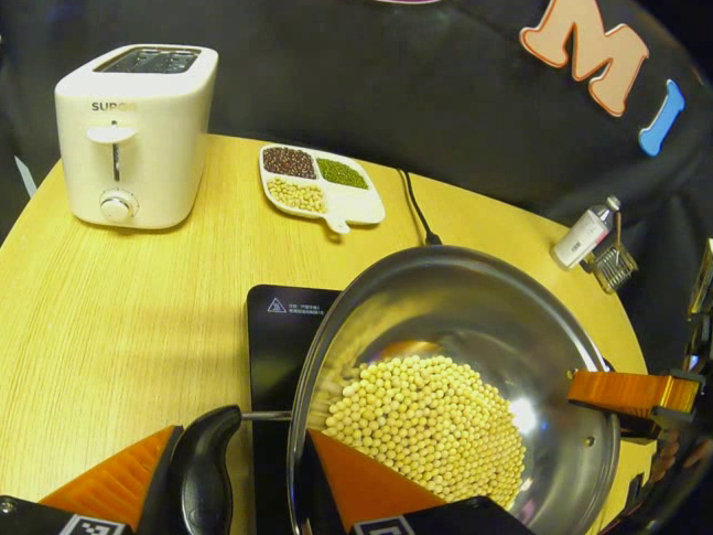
If I drew a straight line from the spot at 15,129 to the shiny steel pot @ 505,323, how long would it be?
A string stretched from the spot at 15,129 to the shiny steel pot @ 505,323 would measure 69.7 cm.
For the spot at 392,519 and the shiny steel pot @ 505,323, which is farther from the camera?
In terms of distance to the camera, between the spot at 392,519 and the shiny steel pot @ 505,323 the larger belongs to the shiny steel pot @ 505,323.
When you look at this photo, can you tell me which of the two, the spot at 386,103 or the spot at 99,128, is positioned farther away from the camera that took it?
Between the spot at 386,103 and the spot at 99,128, the more distant from the lens is the spot at 386,103.
